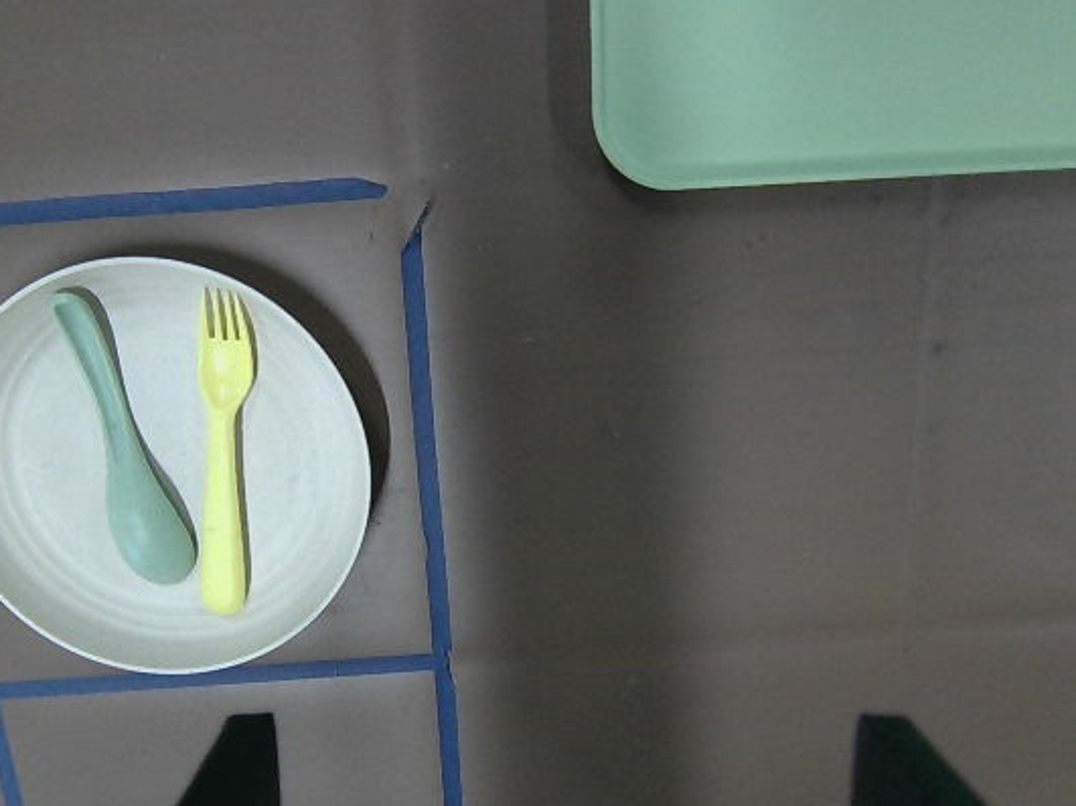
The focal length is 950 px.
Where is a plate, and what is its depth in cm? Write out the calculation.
Location: (23, 454)
Opposite edges: (154, 260), (154, 671)
Span in pixels = 671 - 260 = 411 px
Actual span: about 20.3 cm
Distance = focal length * actual span / span in pixels = 950 * 20.3 / 411 = 46.9 cm
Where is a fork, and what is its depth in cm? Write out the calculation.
Location: (225, 361)
Opposite edges: (226, 292), (226, 614)
Span in pixels = 614 - 292 = 322 px
Actual span: about 15.8 cm
Distance = focal length * actual span / span in pixels = 950 * 15.8 / 322 = 46.6 cm
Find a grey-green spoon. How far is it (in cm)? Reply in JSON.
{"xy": [148, 529], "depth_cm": 45.8}
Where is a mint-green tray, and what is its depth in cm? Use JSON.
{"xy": [748, 63], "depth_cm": 41.3}
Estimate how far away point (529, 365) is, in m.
0.450
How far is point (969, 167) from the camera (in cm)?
42.6
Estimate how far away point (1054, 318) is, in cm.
44.6
